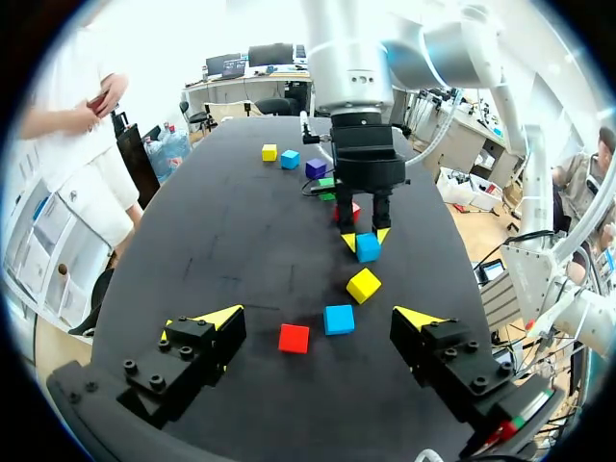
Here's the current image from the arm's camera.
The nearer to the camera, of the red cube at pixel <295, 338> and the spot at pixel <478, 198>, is the red cube at pixel <295, 338>.
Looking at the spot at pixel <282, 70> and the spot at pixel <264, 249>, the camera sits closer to the spot at pixel <264, 249>.
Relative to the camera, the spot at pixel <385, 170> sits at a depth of seventeen centimetres.
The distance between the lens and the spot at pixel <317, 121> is sixty-four centimetres.
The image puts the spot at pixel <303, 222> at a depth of thirty-four centimetres.
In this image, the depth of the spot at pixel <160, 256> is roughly twenty-seven centimetres.
